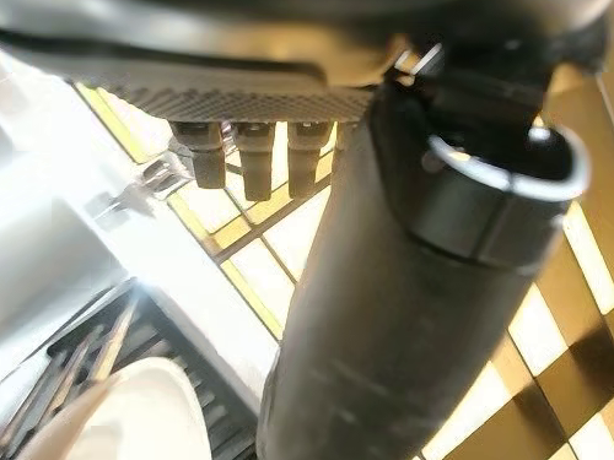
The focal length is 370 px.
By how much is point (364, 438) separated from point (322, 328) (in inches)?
0.89

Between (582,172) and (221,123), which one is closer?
(582,172)

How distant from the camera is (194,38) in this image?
48 mm

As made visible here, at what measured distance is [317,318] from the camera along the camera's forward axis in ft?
0.210

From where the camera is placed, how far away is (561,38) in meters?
0.048

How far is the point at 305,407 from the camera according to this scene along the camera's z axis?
0.072 meters

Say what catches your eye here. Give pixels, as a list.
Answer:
- plate [102, 442]

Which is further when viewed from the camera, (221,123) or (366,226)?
(221,123)

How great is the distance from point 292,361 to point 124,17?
6.2 centimetres

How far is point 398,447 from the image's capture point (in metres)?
0.068

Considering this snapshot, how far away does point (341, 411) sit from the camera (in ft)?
0.221

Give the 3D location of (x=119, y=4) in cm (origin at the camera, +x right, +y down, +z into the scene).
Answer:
(-2.2, -2.7, 4.4)

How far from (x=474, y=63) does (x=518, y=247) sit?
0.025 meters

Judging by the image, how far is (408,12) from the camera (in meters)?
0.045

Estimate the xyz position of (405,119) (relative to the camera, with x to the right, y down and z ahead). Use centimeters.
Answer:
(1.3, -1.5, 4.9)

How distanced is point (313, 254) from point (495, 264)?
0.029m

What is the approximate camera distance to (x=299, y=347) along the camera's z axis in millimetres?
71
